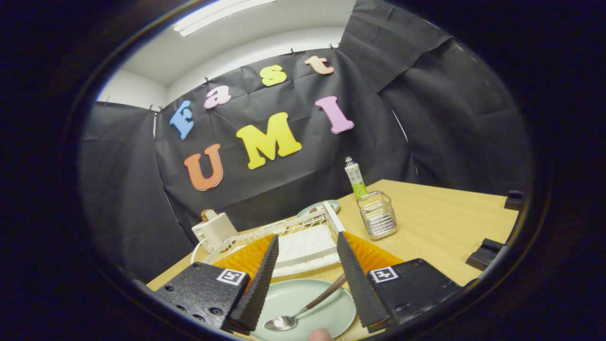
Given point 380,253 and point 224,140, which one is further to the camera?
point 224,140

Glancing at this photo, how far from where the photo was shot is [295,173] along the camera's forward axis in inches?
35.51

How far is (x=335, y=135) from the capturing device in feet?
3.007

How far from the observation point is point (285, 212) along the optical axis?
891 millimetres

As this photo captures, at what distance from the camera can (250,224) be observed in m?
0.870

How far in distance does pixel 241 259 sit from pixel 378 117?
112.1 centimetres

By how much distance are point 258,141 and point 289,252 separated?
746 mm

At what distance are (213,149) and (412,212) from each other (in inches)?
42.47

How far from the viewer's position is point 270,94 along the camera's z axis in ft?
2.907

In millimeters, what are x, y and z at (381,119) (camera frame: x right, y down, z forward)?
(514, -436, 917)

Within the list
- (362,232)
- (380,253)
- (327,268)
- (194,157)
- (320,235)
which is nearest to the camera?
(380,253)

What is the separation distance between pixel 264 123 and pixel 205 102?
0.546m

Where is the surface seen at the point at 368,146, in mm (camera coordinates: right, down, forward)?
(396, -211, 928)

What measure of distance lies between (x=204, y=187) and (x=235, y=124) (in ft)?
1.694

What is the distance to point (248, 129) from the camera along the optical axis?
2.864 feet

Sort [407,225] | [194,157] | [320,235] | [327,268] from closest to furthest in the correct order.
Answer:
[327,268], [407,225], [320,235], [194,157]

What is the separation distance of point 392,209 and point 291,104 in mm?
917

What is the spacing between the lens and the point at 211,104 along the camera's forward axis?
82.1cm

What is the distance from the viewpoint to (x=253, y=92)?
0.869 metres

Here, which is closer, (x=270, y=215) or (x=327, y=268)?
(x=327, y=268)

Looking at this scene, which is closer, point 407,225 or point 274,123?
point 407,225

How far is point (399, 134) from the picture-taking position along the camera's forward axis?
918 mm

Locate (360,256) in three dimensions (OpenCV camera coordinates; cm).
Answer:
(4.0, 7.1, 9.4)
